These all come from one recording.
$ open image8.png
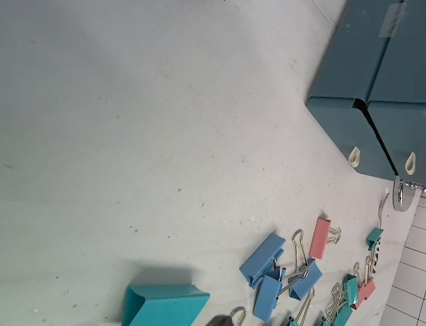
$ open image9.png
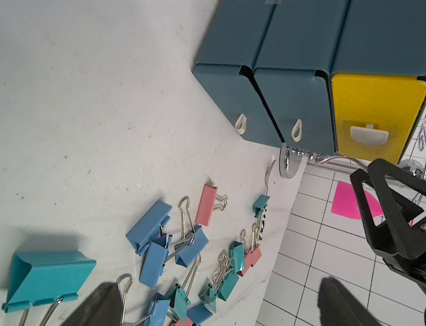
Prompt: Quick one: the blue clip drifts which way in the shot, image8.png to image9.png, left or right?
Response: left

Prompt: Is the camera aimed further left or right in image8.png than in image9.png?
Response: left

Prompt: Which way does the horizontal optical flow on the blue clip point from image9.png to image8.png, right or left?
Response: right

